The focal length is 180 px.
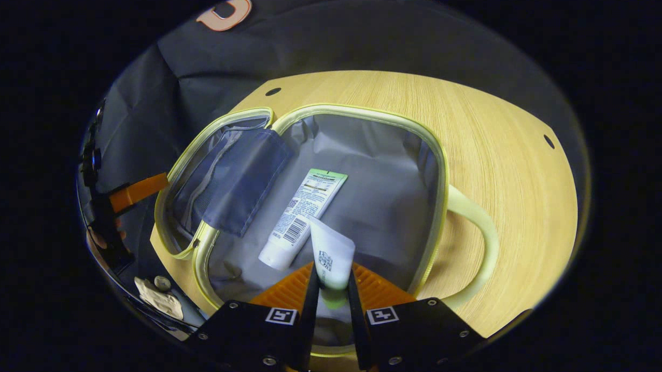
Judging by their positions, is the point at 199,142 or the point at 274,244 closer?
the point at 274,244

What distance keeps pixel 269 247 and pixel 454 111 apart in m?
0.408

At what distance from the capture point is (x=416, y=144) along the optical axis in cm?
17.3

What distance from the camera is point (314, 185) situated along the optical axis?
20.6cm

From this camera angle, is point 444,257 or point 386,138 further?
point 386,138

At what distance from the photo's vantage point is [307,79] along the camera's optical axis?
443mm

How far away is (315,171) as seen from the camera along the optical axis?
0.727 ft

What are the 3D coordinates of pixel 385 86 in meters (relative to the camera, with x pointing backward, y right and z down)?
(-0.330, 0.128, -0.269)

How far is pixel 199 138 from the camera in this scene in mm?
265

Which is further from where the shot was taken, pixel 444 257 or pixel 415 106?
pixel 415 106

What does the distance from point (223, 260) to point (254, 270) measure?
4.0cm

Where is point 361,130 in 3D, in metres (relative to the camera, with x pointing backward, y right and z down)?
(-0.211, 0.040, -0.082)

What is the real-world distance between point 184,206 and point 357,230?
316 mm

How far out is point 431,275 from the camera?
14.3cm

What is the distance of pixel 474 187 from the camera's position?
17.5 cm

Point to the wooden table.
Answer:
(511,154)

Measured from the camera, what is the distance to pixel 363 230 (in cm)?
17.6

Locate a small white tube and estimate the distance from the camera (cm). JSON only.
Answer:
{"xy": [332, 256], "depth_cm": 9.7}

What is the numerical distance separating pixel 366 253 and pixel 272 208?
0.126m
